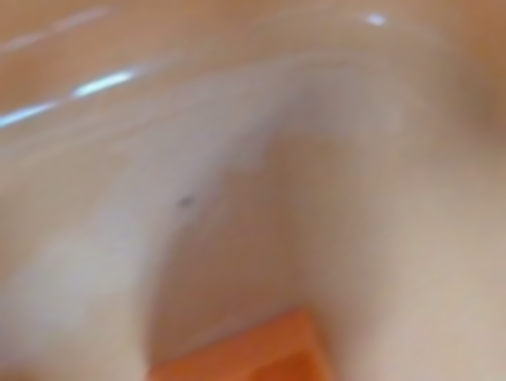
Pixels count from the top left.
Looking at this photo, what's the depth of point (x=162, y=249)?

approximately 13.3 cm

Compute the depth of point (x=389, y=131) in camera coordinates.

approximately 13.1 cm

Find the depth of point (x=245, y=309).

approximately 13.4 cm

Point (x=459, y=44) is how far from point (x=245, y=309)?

approximately 5.9 cm

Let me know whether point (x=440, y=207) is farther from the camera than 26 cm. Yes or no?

no

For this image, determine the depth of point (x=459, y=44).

approximately 12.7 cm

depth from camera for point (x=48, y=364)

approximately 13.5 cm

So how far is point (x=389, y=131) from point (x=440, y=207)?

approximately 1.6 cm

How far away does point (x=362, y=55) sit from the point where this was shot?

approximately 12.8 cm

